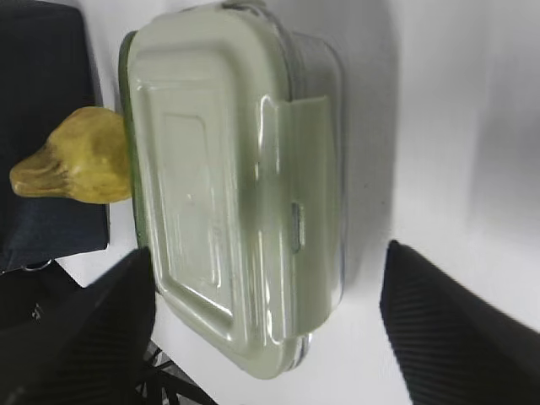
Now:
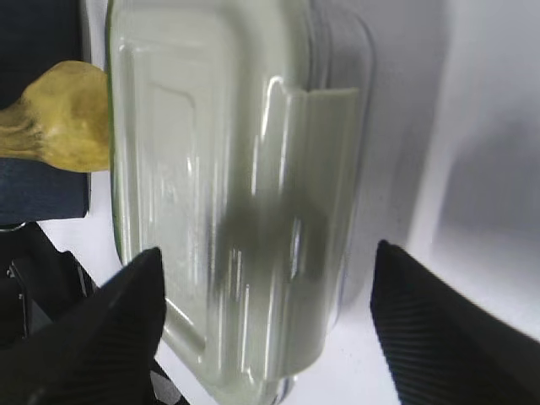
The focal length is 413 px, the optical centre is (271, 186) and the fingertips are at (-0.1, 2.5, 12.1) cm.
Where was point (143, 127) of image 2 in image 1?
[162, 149]
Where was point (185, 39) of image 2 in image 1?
[190, 74]
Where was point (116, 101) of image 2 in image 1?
[138, 132]
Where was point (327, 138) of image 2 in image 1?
[310, 137]
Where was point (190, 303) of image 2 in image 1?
[215, 289]
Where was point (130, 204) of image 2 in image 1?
[156, 217]
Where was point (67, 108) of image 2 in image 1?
[88, 147]
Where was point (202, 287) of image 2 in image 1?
[225, 273]
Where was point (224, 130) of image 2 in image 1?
[229, 140]
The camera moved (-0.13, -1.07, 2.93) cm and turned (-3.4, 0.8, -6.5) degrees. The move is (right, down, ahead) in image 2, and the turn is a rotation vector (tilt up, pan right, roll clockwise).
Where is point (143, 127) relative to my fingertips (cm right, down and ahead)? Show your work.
Same point in image 1: (162, 149)
Lens distortion: small
Without the rotation = (162, 149) rotated by (3.4, -0.8, 6.5) degrees = (161, 111)
Parallax in x = 161 - 143 = 18 px
Pixels from centre = 161 - 271 = -110 px
Depth = (focal length × move right - pixels from centre × move ahead) / parallax = (413 × (-0.13) - (-110) × 2.93) / 18 = (-53.69 - (-322.3)) / 18 = 268.61 / 18 = 14.9 cm
Right of the camera = (x - centre x) × depth / focal length = (143 - 271) × 14.9 / 413 = -4.6 cm
Down from the camera = (y - centre y) × depth / focal length = (127 - 186) × 14.9 / 413 = -2.1 cm
Offset = (right, down, depth) - fingertips = (-4.6, -2.1, 14.9) - (-0.1, 2.5, 12.1) = (-4.5, -4.6, 2.8) cm
Between the fingers? no
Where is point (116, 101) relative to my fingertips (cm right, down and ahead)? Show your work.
Same point in image 1: (138, 132)
Lens distortion: small
Without the rotation = (138, 132) rotated by (3.4, -0.8, 6.5) degrees = (139, 91)
Parallax in x = 139 - 116 = 23 px
Pixels from centre = 139 - 271 = -132 px
Depth = (focal length × move right - pixels from centre × move ahead) / parallax = (413 × (-0.13) - (-132) × 2.93) / 23 = (-53.69 - (-386.76)) / 23 = 333.07 / 23 = 14.5 cm
Right of the camera = (x - centre x) × depth / focal length = (116 - 271) × 14.5 / 413 = -5.4 cm
Down from the camera = (y - centre y) × depth / focal length = (101 - 186) × 14.5 / 413 = -3.0 cm
Offset = (right, down, depth) - fingertips = (-5.4, -3.0, 14.5) - (-0.1, 2.5, 12.1) = (-5.3, -5.5, 2.4) cm
Between the fingers? no
